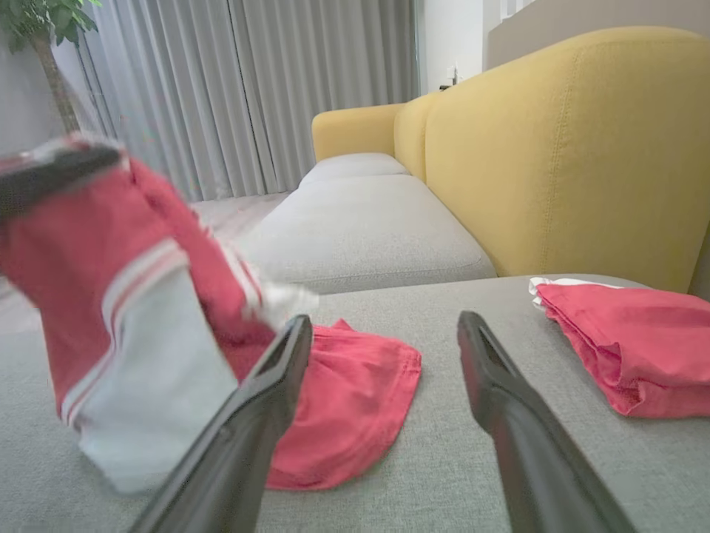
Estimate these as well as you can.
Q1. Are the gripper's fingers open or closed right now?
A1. Open

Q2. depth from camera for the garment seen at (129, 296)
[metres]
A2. ~0.192 m.

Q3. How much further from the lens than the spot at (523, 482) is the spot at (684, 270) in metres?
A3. ~0.524 m.

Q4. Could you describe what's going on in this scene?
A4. A gripper reaches over a sofa with grey seats and a yellow back, where red and white fabric is being handled on the left. Another piece of red fabric lies neatly folded on the right. Grey curtains and part of a leafy plant are visible in the background.

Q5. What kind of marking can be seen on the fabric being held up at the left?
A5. It has a white band edged with thin red and white stripes.

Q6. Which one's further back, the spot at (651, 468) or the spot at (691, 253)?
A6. The spot at (691, 253).

